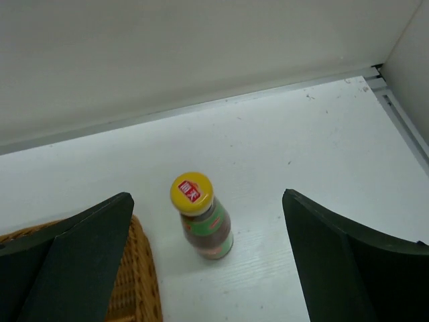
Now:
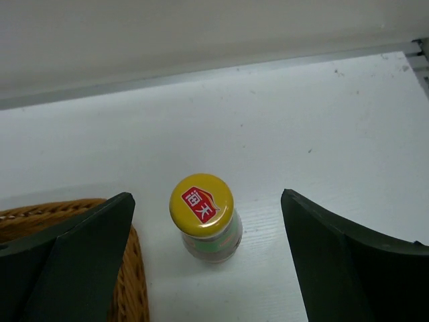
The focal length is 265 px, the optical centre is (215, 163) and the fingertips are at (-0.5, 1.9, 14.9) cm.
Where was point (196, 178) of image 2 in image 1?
[187, 175]
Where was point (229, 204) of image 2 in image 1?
[210, 192]
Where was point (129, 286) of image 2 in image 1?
[144, 277]
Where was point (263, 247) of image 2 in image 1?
[254, 244]
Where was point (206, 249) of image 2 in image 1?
[200, 232]
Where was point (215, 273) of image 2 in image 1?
[214, 269]
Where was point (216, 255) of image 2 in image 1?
[208, 240]
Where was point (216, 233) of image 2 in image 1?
[202, 210]
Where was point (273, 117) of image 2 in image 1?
[257, 137]
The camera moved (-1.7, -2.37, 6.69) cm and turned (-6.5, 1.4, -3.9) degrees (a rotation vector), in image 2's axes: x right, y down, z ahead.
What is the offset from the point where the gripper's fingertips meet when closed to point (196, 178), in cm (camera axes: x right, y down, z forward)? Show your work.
Match in image 1: (187, 175)
Lens distortion: small
Without the rotation = (187, 175) rotated by (6.5, -1.4, 3.9) degrees = (181, 143)
Shift in y = 143 − 178 = -35 px
Pixels from centre = 143 − 163 = -20 px
Depth = (focal length × move down − pixels from centre × move ahead) ÷ shift = (265 × (-2.37) − (-20) × 6.69) ÷ (-35) = (-628.05 − (-133.8)) ÷ (-35) = -494.25 ÷ (-35) = 14.1 cm
Right of the camera = (x − centre x) × depth ÷ focal length = (196 − 215) × 14.1 ÷ 265 = -1.0 cm
Down from the camera = (y − centre y) × depth ÷ focal length = (178 − 163) × 14.1 ÷ 265 = 0.8 cm
From the fingertips = (right, down, depth) − fingertips = (-1.0, 0.8, 14.1) − (-0.5, 1.9, 14.9) = (-0.5, -1.1, -0.8) cm
Is that point where the fingertips would close? maybe
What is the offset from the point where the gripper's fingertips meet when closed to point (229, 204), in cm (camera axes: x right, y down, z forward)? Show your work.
Match in image 1: (210, 192)
Lens distortion: small
Without the rotation = (210, 192) rotated by (6.5, -1.4, 3.9) degrees = (203, 161)
Shift in y = 161 − 204 = -43 px
Pixels from centre = 161 − 163 = -2 px
Depth = (focal length × move down − pixels from centre × move ahead) ÷ shift = (265 × (-2.37) − (-2) × 6.69) ÷ (-43) = (-628.05 − (-13.38)) ÷ (-43) = -614.67 ÷ (-43) = 14.3 cm
Right of the camera = (x − centre x) × depth ÷ focal length = (229 − 215) × 14.3 ÷ 265 = 0.8 cm
Down from the camera = (y − centre y) × depth ÷ focal length = (204 − 163) × 14.3 ÷ 265 = 2.2 cm
From the fingertips = (right, down, depth) − fingertips = (0.8, 2.2, 14.3) − (-0.5, 1.9, 14.9) = (1.3, 0.3, -0.6) cm
Is that point where the fingertips would close? yes
